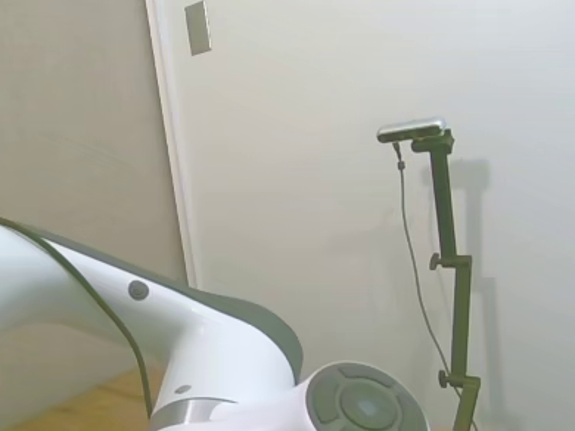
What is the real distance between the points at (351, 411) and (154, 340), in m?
0.166
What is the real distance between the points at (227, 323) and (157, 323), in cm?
5.0
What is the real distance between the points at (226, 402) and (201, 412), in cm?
1.6
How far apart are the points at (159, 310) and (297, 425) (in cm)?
13.8
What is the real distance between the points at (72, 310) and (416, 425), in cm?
23.3
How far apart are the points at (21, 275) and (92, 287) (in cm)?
5.1
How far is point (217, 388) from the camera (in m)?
0.365
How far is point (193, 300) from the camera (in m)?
0.417
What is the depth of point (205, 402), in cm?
35.7
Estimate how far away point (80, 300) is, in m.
0.391
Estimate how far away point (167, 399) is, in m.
0.378
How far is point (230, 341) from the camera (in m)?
0.395
